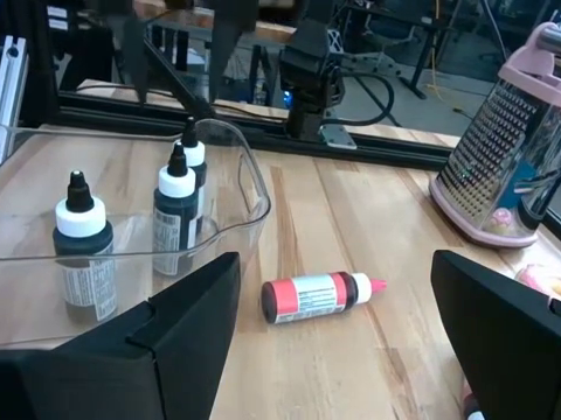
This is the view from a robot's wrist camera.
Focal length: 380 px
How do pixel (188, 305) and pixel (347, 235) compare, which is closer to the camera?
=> Pixel (188, 305) is closer to the camera.
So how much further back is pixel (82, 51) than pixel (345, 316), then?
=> I'd say 1148 mm.
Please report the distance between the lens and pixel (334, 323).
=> Roughly 331 mm.
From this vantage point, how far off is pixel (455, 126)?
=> About 3354 mm.
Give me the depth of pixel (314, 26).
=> Looks like 496 mm.
